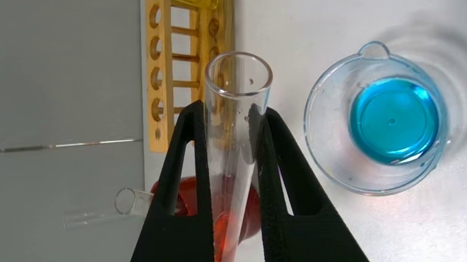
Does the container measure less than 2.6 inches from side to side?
no

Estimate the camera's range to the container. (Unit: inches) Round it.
9 inches

